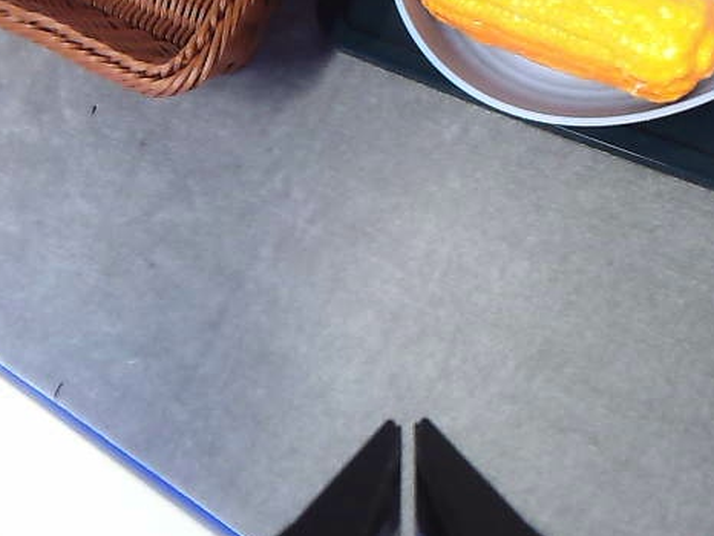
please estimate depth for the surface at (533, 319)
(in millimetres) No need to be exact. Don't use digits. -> Two hundred ninety millimetres.
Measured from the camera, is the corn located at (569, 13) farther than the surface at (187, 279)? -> No.
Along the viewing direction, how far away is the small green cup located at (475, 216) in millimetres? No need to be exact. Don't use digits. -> No small green cup in view.
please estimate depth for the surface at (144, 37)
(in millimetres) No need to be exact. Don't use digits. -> Three hundred seventy-one millimetres.
